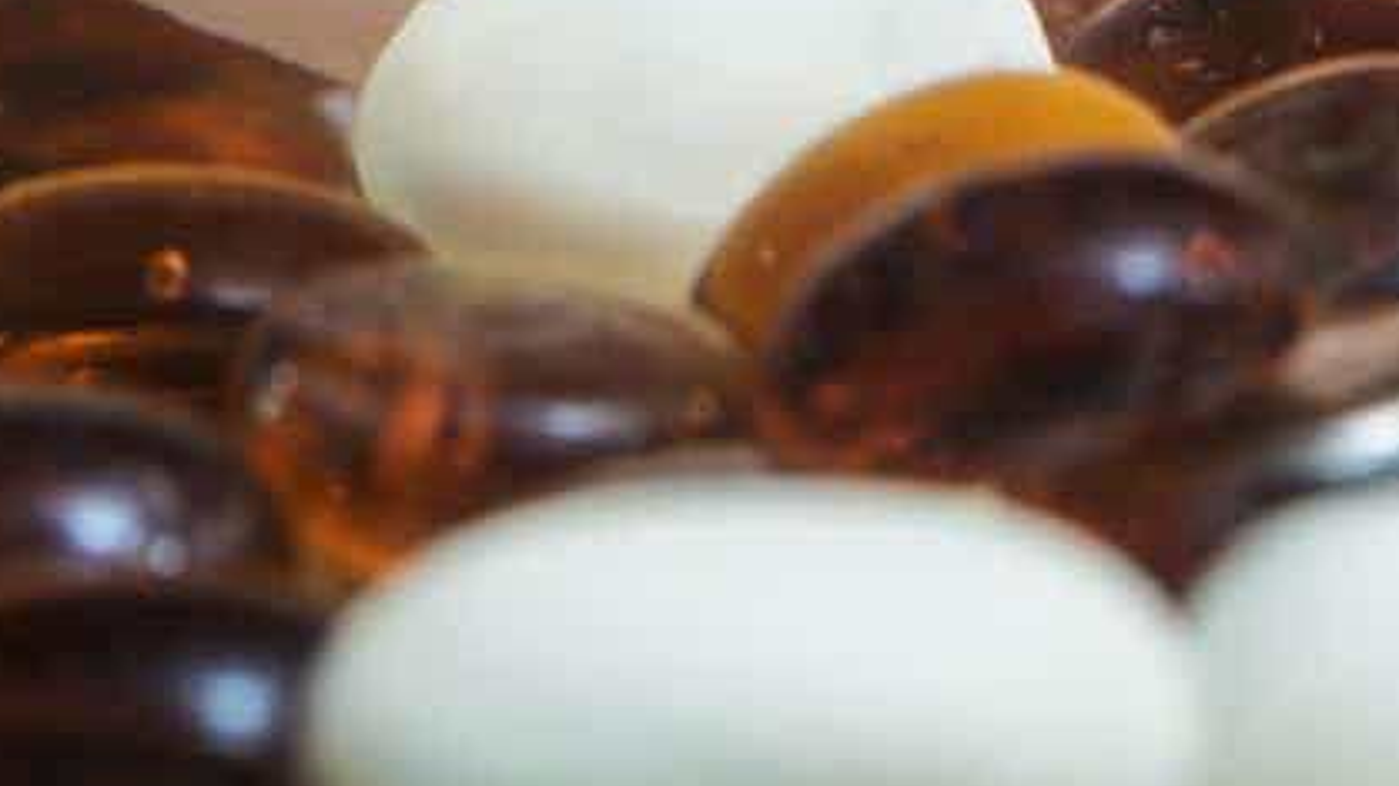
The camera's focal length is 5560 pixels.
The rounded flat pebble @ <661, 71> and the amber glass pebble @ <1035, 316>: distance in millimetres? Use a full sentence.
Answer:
The distance separating the rounded flat pebble @ <661, 71> and the amber glass pebble @ <1035, 316> is roughly 30 millimeters.
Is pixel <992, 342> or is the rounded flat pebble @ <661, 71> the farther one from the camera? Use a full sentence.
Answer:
In this photo, of pixel <992, 342> and the rounded flat pebble @ <661, 71>, the more distant one is the rounded flat pebble @ <661, 71>.
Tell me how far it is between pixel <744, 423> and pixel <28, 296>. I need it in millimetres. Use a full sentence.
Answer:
Pixel <28, 296> lies at a distance from pixel <744, 423> of about 30 millimeters.
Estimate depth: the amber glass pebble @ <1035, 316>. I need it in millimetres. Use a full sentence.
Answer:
Seen from the camera, the amber glass pebble @ <1035, 316> lies at a depth of 174 millimeters.
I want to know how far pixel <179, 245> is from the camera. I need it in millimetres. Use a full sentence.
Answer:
Pixel <179, 245> has a depth from the camera of 197 millimeters.
